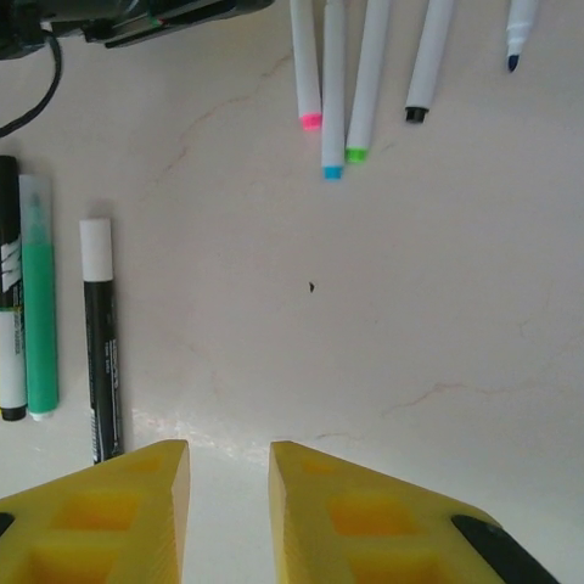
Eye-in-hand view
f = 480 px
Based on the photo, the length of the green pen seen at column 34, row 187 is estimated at 13.1 cm.
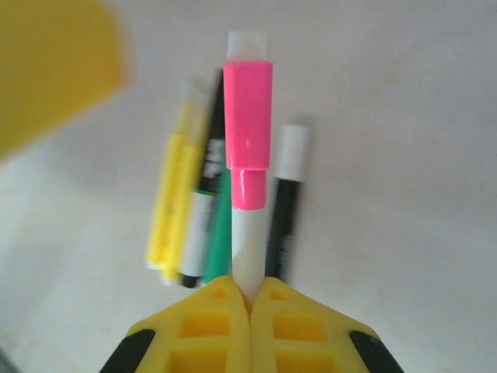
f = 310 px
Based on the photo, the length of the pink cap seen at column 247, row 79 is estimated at 3.4 cm.
